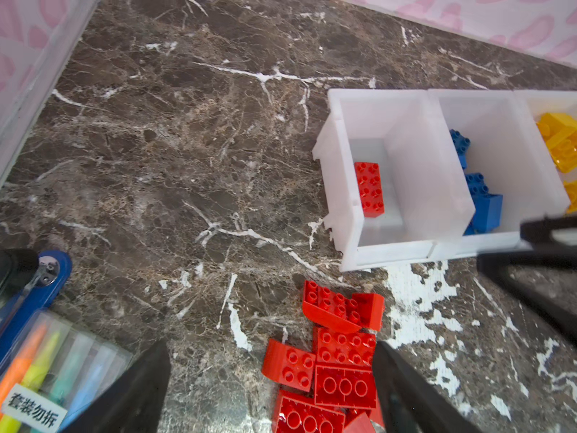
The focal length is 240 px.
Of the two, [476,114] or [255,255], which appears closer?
[255,255]

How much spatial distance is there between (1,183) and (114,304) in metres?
0.182

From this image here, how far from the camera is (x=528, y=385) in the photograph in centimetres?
30.7

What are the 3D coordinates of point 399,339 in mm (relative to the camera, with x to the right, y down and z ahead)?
(126, 132, 289)

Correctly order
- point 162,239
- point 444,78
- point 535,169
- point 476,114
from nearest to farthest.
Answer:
point 162,239, point 535,169, point 476,114, point 444,78

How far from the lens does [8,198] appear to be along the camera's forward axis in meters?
0.239

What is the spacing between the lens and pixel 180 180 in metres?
0.285

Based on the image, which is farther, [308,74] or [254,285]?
[308,74]

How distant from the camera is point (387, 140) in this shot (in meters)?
0.353

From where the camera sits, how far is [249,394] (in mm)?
241

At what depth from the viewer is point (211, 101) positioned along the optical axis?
32.4 centimetres

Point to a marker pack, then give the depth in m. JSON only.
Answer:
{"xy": [36, 375], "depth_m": 0.195}

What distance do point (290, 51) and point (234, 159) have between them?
198mm

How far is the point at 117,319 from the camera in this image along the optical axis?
232mm

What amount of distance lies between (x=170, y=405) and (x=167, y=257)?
13.4 cm

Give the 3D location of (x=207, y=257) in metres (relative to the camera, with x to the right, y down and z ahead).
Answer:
(-0.093, 0.043, 0.267)

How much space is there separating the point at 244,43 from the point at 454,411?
0.431 m

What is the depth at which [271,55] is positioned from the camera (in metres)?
0.367
